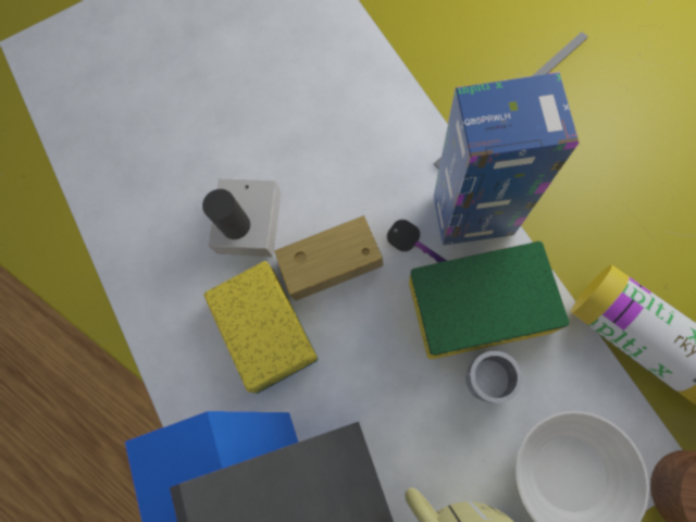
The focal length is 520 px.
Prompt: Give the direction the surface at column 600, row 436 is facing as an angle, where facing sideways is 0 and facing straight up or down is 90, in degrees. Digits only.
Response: 41

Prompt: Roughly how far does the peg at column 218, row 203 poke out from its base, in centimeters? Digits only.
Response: 4.8

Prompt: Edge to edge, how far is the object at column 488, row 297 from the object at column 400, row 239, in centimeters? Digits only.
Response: 0.5

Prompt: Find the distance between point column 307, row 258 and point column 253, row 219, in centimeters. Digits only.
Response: 6.0

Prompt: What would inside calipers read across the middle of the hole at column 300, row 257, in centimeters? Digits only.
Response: 1.1

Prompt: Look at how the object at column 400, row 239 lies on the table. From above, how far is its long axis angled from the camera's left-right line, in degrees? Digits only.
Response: 37

